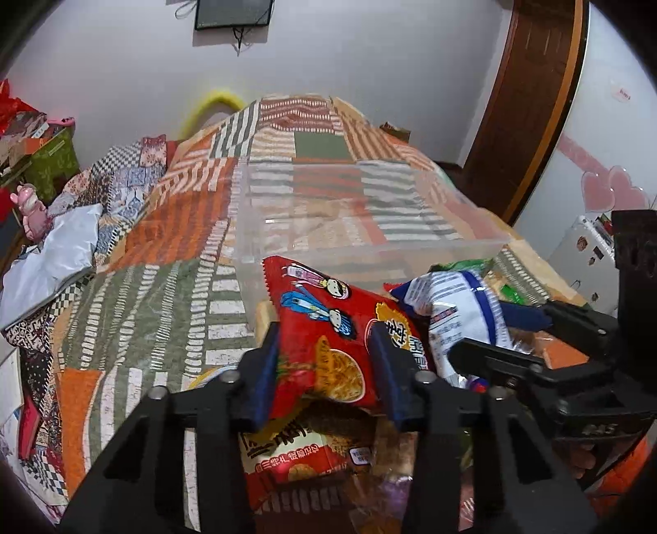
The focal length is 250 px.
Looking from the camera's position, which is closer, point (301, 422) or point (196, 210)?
point (301, 422)

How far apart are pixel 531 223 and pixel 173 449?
1.58 metres

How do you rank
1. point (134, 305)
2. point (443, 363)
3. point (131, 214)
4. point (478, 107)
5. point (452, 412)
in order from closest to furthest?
point (452, 412)
point (443, 363)
point (134, 305)
point (131, 214)
point (478, 107)

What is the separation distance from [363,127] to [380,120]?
1.26 metres

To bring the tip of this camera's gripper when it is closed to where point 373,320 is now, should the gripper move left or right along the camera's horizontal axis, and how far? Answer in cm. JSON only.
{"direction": "right", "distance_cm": 2.4}

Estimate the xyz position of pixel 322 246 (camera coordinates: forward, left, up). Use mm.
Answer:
(281, 7, 21)

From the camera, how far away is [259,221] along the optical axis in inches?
12.03

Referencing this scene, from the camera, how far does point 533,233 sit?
1.06 m

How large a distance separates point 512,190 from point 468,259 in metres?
2.00

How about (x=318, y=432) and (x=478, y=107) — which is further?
(x=478, y=107)

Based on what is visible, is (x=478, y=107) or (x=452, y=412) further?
(x=478, y=107)

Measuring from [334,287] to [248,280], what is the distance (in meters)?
0.06

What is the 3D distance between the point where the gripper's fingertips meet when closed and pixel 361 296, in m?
0.03

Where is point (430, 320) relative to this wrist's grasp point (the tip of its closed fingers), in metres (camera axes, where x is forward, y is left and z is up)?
(0.004, -0.059, 0.003)

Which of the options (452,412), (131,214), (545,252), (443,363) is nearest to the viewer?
(452,412)

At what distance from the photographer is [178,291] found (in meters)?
0.21

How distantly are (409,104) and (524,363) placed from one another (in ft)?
6.47

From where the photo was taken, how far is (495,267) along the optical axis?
29.2 centimetres

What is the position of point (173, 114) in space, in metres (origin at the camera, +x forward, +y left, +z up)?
(1.048, 0.891, 0.862)

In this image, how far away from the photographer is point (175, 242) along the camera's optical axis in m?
0.25

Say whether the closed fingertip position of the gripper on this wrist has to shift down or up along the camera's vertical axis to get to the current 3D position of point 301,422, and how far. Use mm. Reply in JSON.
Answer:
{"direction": "down", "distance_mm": 55}

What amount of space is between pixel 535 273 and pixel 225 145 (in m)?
0.62

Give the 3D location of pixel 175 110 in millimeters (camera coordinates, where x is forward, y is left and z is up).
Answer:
(1040, 873, 879)

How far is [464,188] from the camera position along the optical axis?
2073 millimetres

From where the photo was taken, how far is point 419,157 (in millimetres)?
524

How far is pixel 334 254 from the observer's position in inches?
6.59

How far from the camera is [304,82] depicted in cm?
121.8
